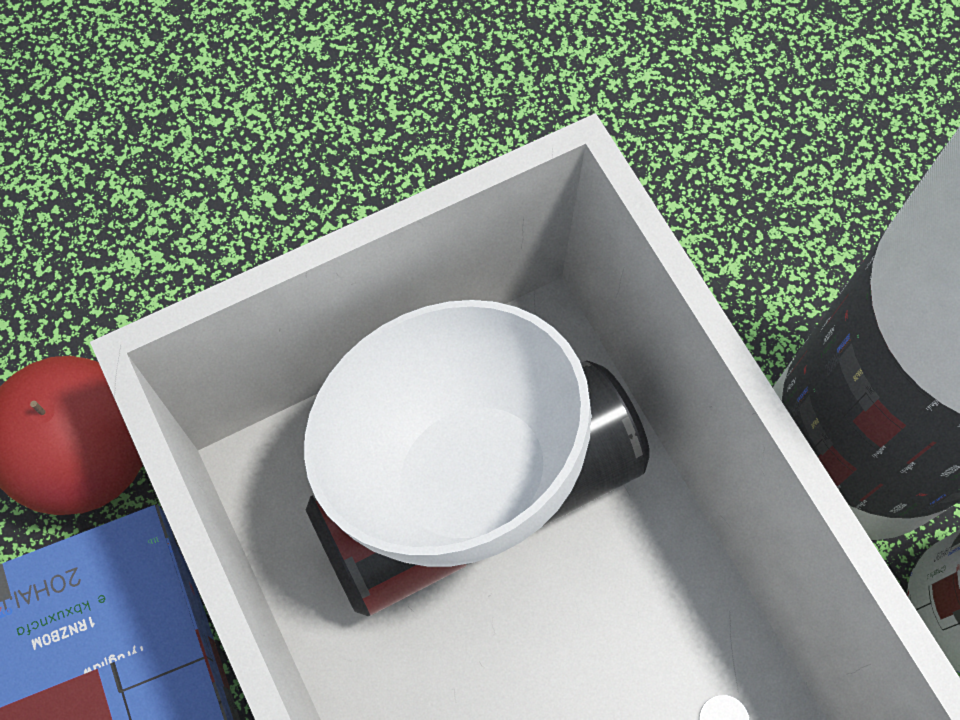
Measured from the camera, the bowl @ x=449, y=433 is 464 mm away.
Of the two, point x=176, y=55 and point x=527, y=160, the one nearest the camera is point x=527, y=160.
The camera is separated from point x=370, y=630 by 492 mm.
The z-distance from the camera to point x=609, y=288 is 492 mm.
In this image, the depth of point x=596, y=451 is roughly 469 mm.
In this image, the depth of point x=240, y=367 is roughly 465 mm.
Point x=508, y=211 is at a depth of 459 mm.
